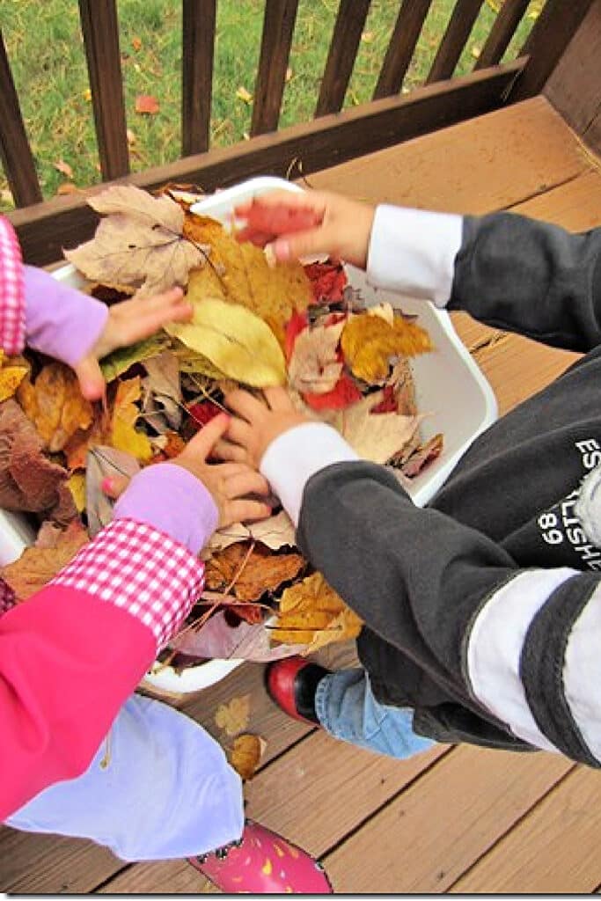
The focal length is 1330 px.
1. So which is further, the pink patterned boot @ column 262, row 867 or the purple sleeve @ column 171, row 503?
The pink patterned boot
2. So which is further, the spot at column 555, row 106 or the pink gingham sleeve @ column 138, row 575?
The spot at column 555, row 106
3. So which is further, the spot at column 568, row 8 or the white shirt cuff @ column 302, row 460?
The spot at column 568, row 8
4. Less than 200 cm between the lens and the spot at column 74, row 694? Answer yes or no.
Yes
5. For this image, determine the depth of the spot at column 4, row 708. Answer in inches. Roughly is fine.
35 in
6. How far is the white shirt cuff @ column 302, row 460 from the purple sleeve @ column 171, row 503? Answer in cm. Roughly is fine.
11 cm
